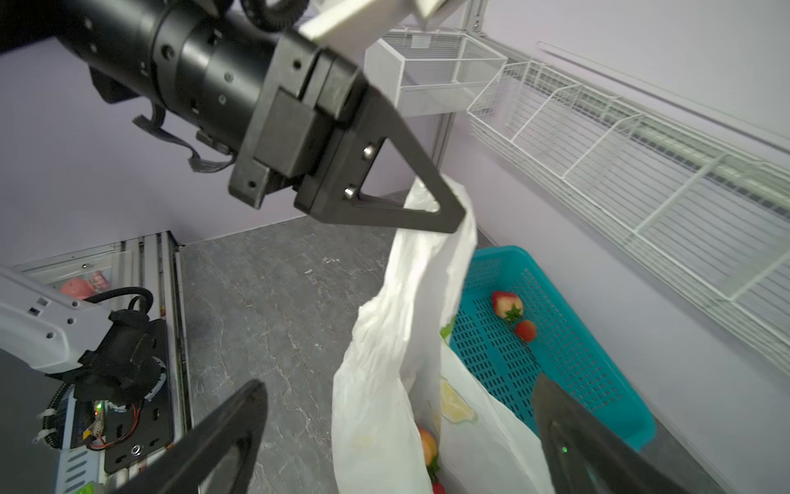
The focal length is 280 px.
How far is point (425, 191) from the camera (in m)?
0.160
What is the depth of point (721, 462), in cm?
47.7
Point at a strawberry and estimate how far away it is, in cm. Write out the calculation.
Location: (508, 306)
Endpoints: (493, 306), (523, 306)
Size in the image = 523 - 493 = 30 px
Actual size ≈ 5.9 cm
Distance = focal length × actual size / size in the image = 280 × 5.9 / 30 = 55.1 cm
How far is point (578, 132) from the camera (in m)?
0.537
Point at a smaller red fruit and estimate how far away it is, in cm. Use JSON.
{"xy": [525, 328], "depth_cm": 56.5}
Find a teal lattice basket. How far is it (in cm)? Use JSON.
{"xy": [506, 362], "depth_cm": 54.0}
